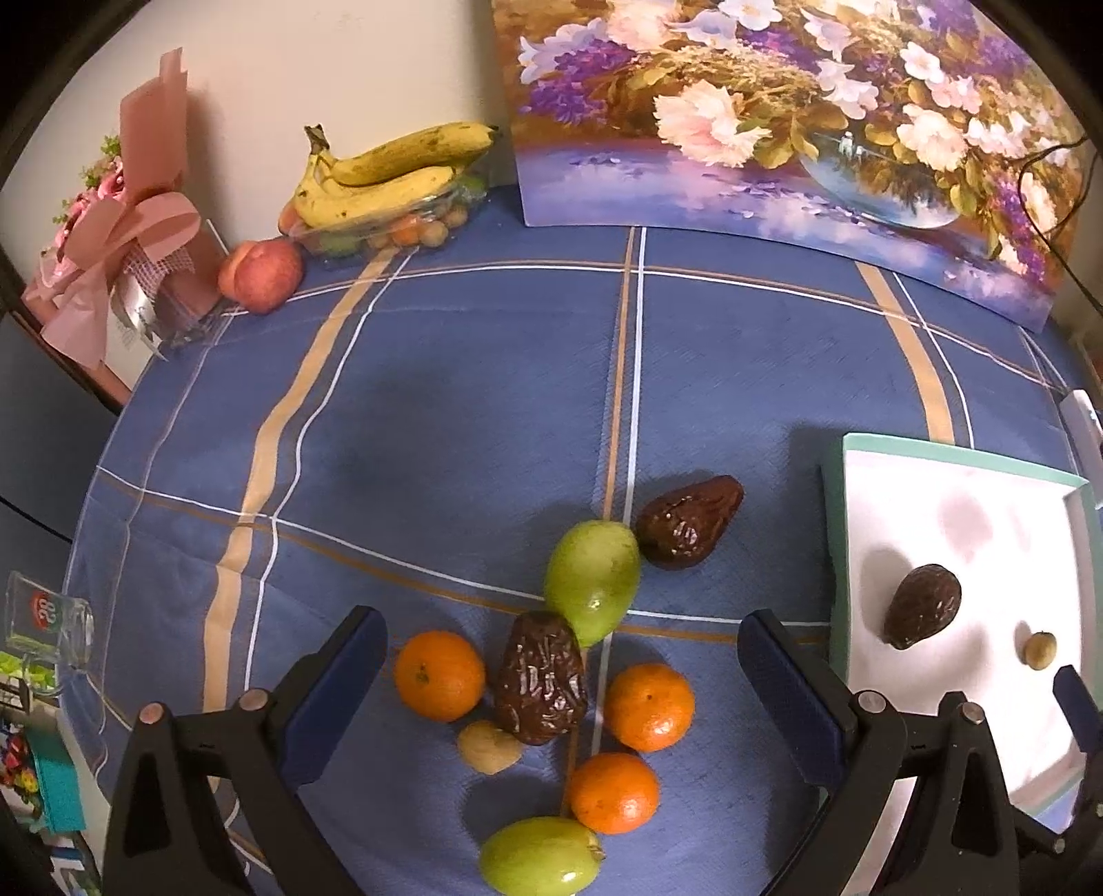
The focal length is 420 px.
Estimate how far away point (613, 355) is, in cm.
23.7
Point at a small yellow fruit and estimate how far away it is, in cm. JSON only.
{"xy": [484, 745], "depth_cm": 14.4}
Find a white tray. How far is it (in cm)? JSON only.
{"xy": [886, 515], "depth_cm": 17.6}
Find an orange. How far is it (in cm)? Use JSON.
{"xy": [649, 701], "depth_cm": 14.1}
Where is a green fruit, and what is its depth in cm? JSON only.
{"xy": [591, 579], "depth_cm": 15.6}
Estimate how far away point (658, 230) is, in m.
0.295
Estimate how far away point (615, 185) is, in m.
0.273
